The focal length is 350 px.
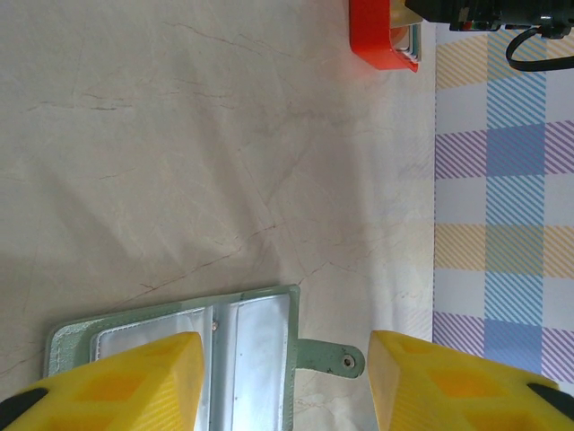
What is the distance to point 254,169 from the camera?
218 mm

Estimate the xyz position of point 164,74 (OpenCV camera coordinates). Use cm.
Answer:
(-5.5, -6.7, 16.4)

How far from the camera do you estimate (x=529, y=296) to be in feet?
2.031

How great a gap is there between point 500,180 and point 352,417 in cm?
51.7

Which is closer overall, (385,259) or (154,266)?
(154,266)

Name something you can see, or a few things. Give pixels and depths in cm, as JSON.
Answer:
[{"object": "empty card holder", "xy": [251, 332], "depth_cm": 20.4}]

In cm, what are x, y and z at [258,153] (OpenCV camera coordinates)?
(-1.5, -3.9, 22.2)

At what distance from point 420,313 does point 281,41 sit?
1.543 ft

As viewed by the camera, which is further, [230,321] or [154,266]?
[230,321]

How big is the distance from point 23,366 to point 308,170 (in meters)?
0.207

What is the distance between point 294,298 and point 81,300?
5.54 inches

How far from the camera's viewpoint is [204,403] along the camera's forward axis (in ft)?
0.573

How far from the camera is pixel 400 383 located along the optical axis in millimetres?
70

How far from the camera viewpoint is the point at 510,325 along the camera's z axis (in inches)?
25.01

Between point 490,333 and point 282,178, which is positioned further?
point 490,333

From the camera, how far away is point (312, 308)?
28.0 centimetres

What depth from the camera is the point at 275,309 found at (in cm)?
22.4

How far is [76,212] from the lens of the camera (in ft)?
0.436
